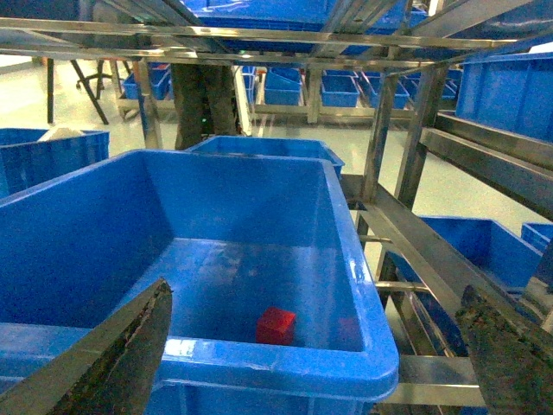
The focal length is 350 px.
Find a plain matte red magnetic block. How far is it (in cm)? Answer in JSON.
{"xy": [275, 324], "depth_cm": 38.4}
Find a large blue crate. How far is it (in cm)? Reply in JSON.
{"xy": [537, 233], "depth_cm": 114.8}
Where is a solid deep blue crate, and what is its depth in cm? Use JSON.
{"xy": [505, 94], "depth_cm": 78.7}
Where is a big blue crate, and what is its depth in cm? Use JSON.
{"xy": [29, 163], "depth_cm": 71.1}
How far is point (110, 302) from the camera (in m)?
0.468
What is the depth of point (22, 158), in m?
0.689
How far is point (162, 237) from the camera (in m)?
0.653
